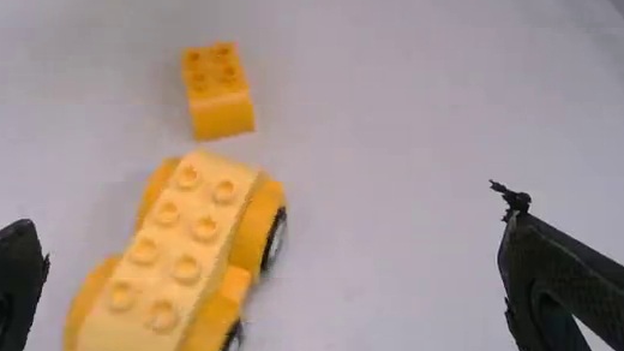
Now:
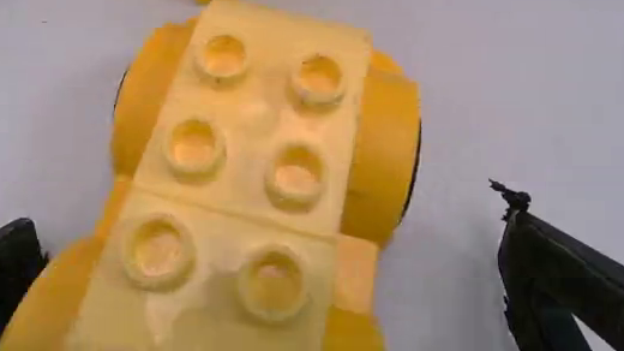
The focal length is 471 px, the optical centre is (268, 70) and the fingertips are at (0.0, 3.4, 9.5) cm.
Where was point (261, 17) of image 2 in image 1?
[209, 160]
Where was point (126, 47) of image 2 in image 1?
[150, 164]
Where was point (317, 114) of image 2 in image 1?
[221, 205]
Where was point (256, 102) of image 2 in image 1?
[197, 198]
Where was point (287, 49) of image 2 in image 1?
[219, 175]
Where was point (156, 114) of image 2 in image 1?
[155, 201]
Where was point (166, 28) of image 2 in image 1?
[170, 158]
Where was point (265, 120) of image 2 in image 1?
[199, 205]
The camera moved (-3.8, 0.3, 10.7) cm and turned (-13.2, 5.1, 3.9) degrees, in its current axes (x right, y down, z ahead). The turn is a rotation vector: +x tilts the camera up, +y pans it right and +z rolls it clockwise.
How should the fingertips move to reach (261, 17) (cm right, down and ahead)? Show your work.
In image 1: (209, 160)
Lens distortion: small
Without the rotation = (209, 160) rotated by (13.2, -5.1, -3.9) degrees = (170, 56)
Parallax in x = 170 - 261 = -91 px
Pixels from centre = 170 - 268 = -98 px
Depth = (focal length * move right - pixels from centre * move ahead) / parallax = (471 * (-3.8) - (-98) * 10.7) / (-91) = (-1789.8 - (-1048.6)) / (-91) = -741.2 / (-91) = 8.1 cm
Right of the camera = (x - centre x) * depth / focal length = (261 - 268) * 8.1 / 471 = -0.1 cm
Down from the camera = (y - centre y) * depth / focal length = (17 - 70) * 8.1 / 471 = -0.9 cm
Offset = (right, down, depth) - fingertips = (-0.1, -0.9, 8.1) - (0.0, 3.4, 9.5) = (-0.1, -4.3, -1.4) cm
Between the fingers? no
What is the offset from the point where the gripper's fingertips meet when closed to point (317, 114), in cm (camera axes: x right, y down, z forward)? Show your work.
In image 1: (221, 205)
Lens distortion: small
Without the rotation = (221, 205) rotated by (13.2, -5.1, -3.9) degrees = (186, 98)
Parallax in x = 186 - 317 = -131 px
Pixels from centre = 186 - 268 = -82 px
Depth = (focal length * move right - pixels from centre * move ahead) / parallax = (471 * (-3.8) - (-82) * 10.7) / (-131) = (-1789.8 - (-877.4)) / (-131) = -912.4 / (-131) = 7.0 cm
Right of the camera = (x - centre x) * depth / focal length = (317 - 268) * 7.0 / 471 = 0.7 cm
Down from the camera = (y - centre y) * depth / focal length = (114 - 70) * 7.0 / 471 = 0.7 cm
Offset = (right, down, depth) - fingertips = (0.7, 0.7, 7.0) - (0.0, 3.4, 9.5) = (0.7, -2.7, -2.5) cm
Between the fingers? no
